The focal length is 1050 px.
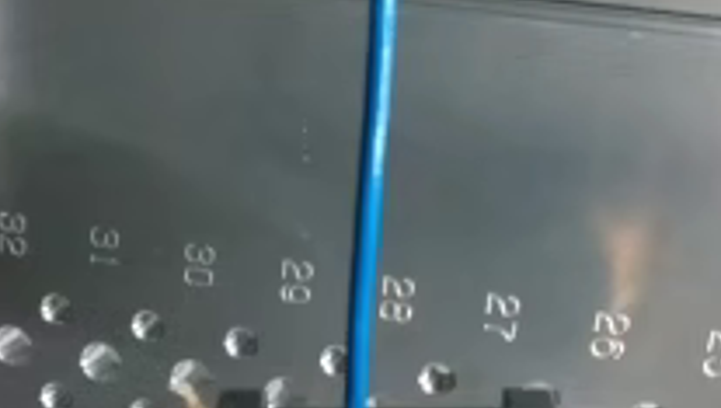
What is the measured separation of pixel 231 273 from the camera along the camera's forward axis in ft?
0.671

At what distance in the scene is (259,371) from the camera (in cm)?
20.8

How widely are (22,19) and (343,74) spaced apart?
0.204 ft

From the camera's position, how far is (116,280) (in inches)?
8.28

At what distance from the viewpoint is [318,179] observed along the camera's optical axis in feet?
0.642

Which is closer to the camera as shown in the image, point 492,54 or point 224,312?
point 492,54

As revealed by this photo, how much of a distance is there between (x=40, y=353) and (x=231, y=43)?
0.079 metres

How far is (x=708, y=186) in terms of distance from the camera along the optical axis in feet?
0.591

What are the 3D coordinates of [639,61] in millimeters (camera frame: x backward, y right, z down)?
(-178, 46, -24)

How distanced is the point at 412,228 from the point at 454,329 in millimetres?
21

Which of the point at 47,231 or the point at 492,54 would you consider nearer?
the point at 492,54

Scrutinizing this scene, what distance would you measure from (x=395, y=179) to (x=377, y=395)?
1.72 inches

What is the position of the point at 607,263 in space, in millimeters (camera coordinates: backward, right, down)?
(-187, 44, 11)

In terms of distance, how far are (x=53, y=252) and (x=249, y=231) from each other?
42 mm

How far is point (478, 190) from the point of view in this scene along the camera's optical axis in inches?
7.45

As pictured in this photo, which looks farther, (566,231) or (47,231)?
(47,231)

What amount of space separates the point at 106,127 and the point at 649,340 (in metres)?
0.109

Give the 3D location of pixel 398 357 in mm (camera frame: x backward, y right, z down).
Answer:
(-200, 7, 30)

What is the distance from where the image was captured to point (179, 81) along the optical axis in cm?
19.7

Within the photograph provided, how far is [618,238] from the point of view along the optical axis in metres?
0.186

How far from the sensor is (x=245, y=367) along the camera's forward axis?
20.8cm
